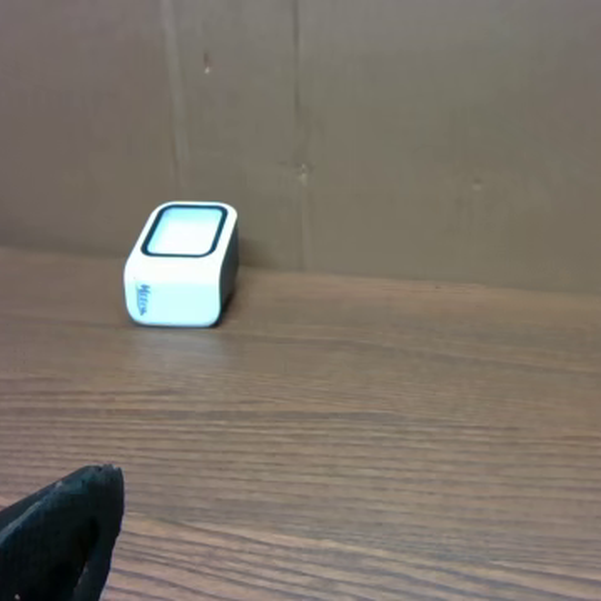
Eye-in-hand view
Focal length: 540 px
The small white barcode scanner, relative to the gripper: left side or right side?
Left
